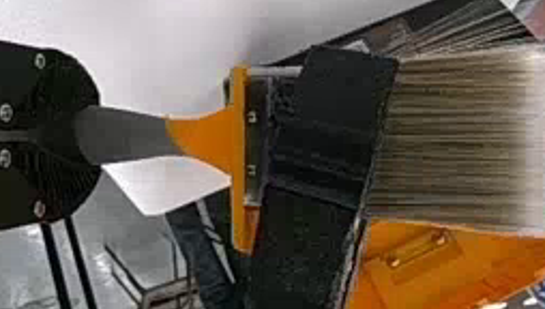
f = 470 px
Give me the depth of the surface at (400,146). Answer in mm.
145 mm.
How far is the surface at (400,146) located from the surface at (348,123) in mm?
33 mm.
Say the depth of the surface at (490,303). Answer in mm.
583 mm.
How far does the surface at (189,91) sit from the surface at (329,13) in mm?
163 mm.
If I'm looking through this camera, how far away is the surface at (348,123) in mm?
119 mm.
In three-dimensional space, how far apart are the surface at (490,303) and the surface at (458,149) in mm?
521 mm.
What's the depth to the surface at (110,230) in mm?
2985 mm.
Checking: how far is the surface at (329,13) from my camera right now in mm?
469 mm.
